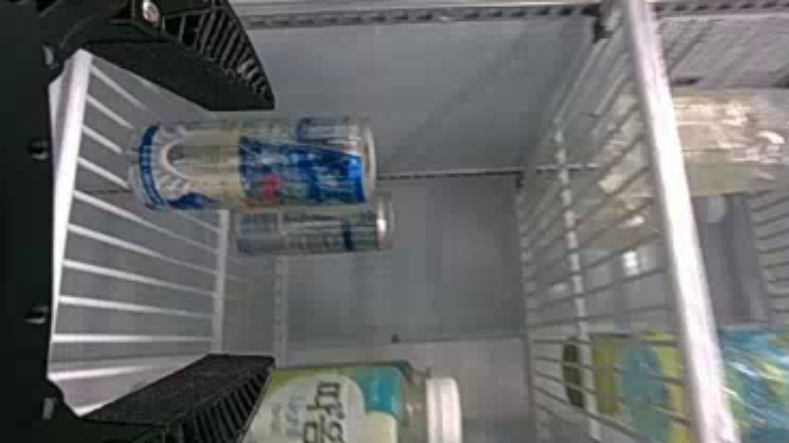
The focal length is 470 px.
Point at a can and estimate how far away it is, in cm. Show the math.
Pixel: (259, 161)
Edge pixels: (250, 119), (253, 207)
Span in the image = √((253 − 250)² + (207 − 119)²) = 88 px
Physical span ≈ 5.1 cm
Depth = focal length × physical span / span in the image = 470 × 5.1 / 88 = 27.2 cm
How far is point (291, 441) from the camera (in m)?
0.234
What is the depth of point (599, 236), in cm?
30.0
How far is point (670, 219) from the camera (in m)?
0.204
